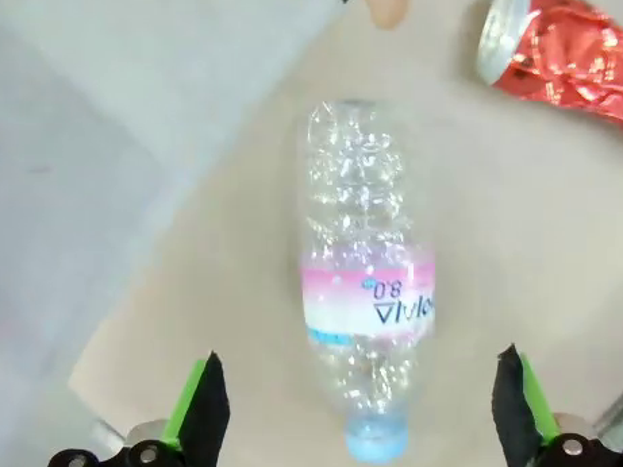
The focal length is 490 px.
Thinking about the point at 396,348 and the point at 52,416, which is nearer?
the point at 396,348

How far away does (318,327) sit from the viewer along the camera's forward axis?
0.204m

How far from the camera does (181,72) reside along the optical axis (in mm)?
1095

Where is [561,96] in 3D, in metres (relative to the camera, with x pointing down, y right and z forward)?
(-0.057, 0.103, 0.179)

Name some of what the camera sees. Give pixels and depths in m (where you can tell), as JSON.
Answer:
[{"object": "crushed red can", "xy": [611, 69], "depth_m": 0.168}, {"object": "table", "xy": [543, 258], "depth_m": 0.230}, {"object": "clear plastic bottle", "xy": [368, 246]}]

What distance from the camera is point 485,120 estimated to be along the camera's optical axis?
0.721 ft

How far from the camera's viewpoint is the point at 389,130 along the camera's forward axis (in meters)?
0.188

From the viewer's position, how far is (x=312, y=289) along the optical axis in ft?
0.664

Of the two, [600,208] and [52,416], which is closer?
[600,208]

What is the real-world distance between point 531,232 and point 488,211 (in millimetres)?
26

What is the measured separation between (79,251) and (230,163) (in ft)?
3.766

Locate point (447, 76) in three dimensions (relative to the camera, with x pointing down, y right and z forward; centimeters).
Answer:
(-7.4, 6.4, 21.7)

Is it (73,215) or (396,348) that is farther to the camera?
(73,215)

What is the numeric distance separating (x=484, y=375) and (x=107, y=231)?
1.142 meters

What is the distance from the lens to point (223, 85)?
109.3cm

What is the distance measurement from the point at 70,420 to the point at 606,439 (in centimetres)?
154.2

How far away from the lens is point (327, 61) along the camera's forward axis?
0.221 m

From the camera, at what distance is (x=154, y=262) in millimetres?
251
